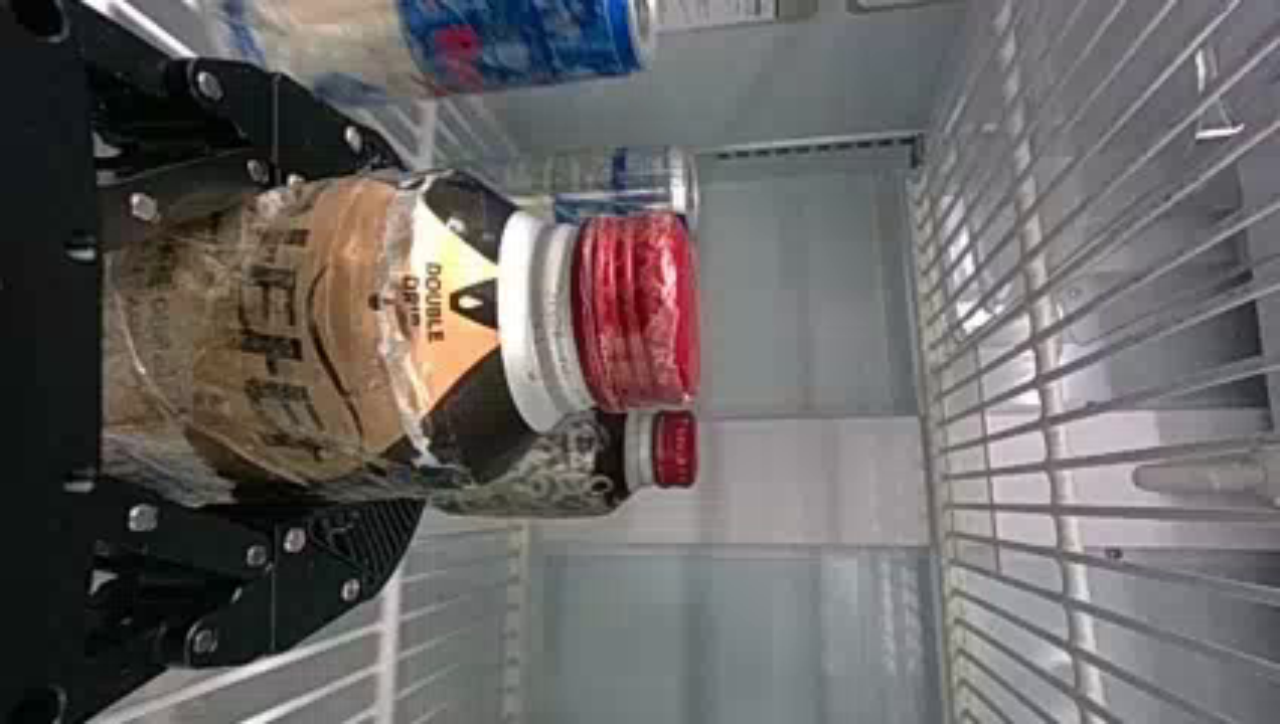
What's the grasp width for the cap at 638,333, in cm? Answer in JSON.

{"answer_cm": 2.3}

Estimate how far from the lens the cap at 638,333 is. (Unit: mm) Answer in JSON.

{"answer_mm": 115}

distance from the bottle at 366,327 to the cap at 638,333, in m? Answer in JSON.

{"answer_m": 0.046}

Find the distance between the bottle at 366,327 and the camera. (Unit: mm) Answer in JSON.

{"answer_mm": 112}

